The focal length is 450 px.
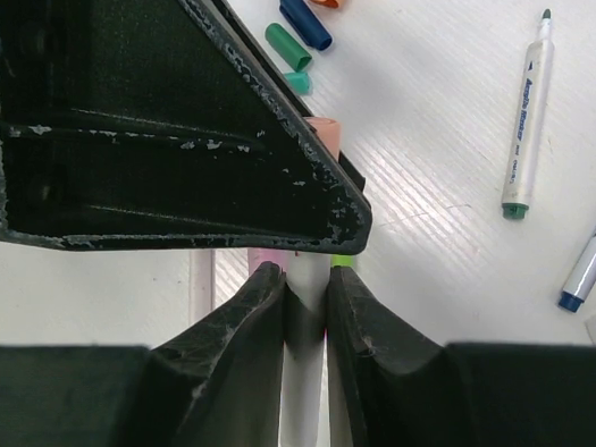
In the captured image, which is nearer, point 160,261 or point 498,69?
point 498,69

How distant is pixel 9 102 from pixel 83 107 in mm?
14

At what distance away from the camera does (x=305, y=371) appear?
5.70 inches

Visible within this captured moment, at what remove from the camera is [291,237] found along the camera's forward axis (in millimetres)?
107

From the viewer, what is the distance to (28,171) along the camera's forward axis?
0.291ft

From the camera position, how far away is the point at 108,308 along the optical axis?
0.935 feet

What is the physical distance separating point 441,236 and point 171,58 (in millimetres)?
184

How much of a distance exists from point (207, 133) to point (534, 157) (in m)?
0.187

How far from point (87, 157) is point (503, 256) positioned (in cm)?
20.4

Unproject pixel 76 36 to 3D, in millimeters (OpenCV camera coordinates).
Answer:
(-43, -36, 86)

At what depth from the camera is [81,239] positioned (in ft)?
0.305

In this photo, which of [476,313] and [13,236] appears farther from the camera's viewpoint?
[476,313]

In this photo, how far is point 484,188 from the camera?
0.233 meters

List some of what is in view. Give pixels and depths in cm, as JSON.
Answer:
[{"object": "green-ended marker", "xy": [527, 120], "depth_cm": 22.1}, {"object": "white barrel", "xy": [303, 347], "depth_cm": 14.2}]

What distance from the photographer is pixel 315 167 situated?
10.1 cm

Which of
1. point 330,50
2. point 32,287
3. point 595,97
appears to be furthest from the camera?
point 32,287

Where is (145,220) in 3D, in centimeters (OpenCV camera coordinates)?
(-3.4, -0.1, 10.0)

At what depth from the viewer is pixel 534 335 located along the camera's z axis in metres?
0.222
